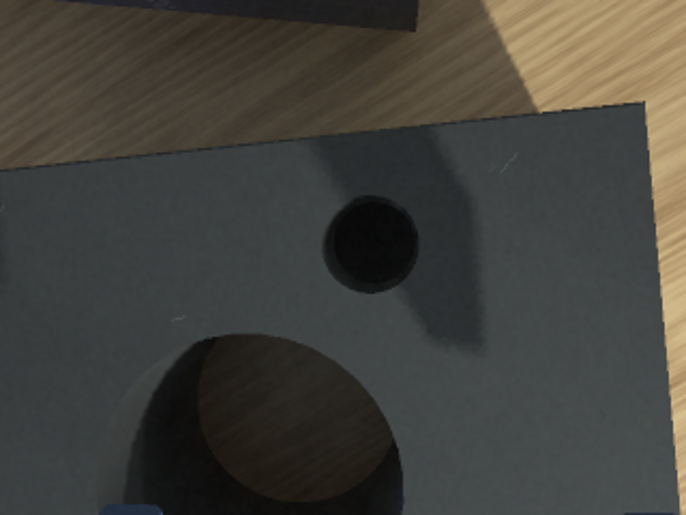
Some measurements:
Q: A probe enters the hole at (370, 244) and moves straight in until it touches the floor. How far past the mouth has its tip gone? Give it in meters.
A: 0.031 meters
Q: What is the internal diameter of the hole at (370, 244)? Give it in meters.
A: 0.016 meters
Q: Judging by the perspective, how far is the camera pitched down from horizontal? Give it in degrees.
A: 86 degrees
